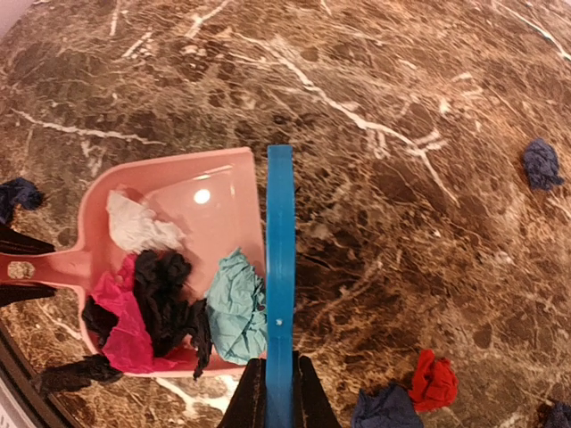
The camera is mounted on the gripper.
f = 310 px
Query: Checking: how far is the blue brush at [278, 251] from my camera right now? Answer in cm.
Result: 8 cm
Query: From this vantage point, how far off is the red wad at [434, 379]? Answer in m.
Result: 0.14 m
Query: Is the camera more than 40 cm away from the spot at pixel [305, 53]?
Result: nope
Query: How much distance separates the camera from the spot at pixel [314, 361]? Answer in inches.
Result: 7 in
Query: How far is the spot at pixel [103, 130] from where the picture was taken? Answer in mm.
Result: 238 mm
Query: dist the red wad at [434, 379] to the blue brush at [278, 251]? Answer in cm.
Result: 13 cm
